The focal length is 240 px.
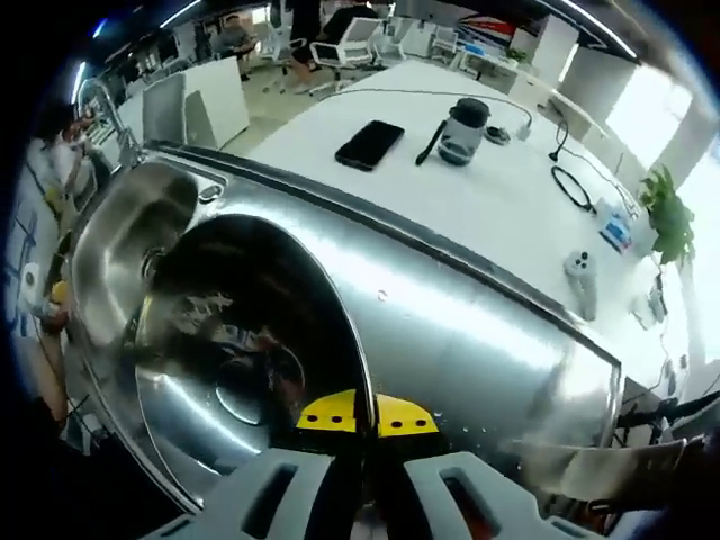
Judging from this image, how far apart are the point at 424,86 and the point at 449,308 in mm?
788

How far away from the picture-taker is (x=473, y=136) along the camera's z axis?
1.117 feet

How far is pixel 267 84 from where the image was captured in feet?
6.99

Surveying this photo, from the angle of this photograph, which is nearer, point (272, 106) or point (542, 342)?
point (542, 342)

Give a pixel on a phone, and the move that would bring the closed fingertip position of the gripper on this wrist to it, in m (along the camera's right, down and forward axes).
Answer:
(370, 144), offset (-0.014, -0.297, 0.261)

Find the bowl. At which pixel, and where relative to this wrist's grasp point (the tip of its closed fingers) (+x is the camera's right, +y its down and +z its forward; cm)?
(242, 360), offset (-11.3, 1.0, 3.1)

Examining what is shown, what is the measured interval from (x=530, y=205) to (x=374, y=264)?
377 millimetres

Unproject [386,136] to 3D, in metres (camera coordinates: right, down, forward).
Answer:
(0.028, -0.272, 0.405)

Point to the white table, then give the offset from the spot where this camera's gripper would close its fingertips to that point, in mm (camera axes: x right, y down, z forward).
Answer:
(484, 203), offset (183, -183, 239)

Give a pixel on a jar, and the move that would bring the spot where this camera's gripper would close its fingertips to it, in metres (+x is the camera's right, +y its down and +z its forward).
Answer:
(462, 131), offset (0.147, -0.311, 0.212)

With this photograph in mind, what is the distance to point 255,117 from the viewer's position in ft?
5.66

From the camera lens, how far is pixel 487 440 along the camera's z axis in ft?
0.56

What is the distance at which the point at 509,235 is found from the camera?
34.3cm

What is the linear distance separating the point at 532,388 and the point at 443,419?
4.40 inches

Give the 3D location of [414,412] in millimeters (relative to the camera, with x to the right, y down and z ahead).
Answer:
(17, 54, 83)

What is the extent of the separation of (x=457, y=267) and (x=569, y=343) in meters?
0.19

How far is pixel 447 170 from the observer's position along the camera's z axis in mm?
392

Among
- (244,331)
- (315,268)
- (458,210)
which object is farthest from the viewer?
(458,210)

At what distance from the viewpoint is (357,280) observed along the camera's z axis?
0.23 metres

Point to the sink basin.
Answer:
(129, 242)

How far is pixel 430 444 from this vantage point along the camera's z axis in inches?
2.44

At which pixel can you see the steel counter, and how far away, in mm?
[473,326], 221 mm

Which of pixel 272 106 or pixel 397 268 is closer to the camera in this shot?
pixel 397 268
